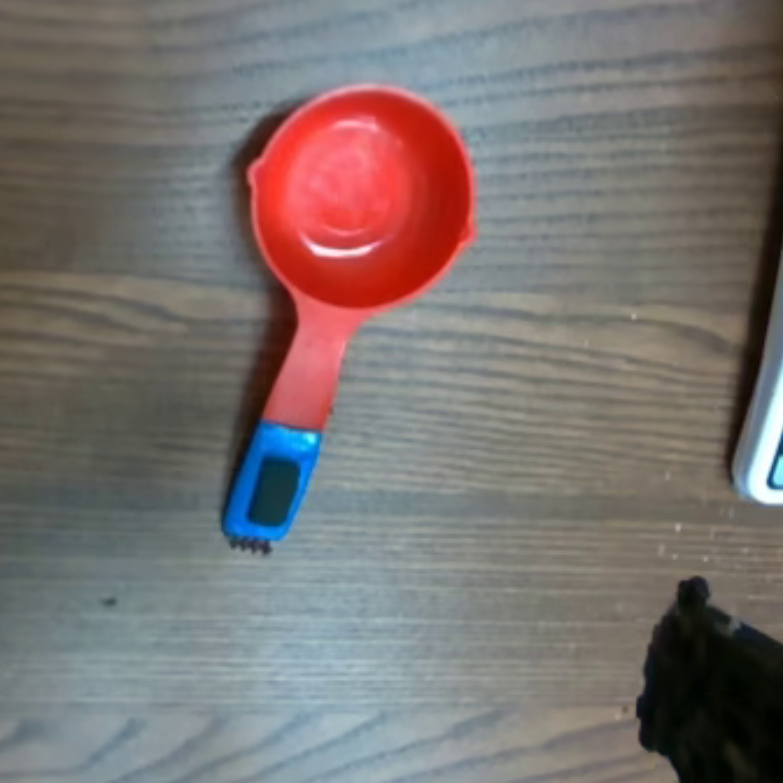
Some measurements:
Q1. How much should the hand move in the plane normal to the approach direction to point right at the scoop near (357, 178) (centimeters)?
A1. right by 1.7 cm, up by 2.1 cm

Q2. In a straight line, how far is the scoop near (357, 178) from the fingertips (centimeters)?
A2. 16.8 cm

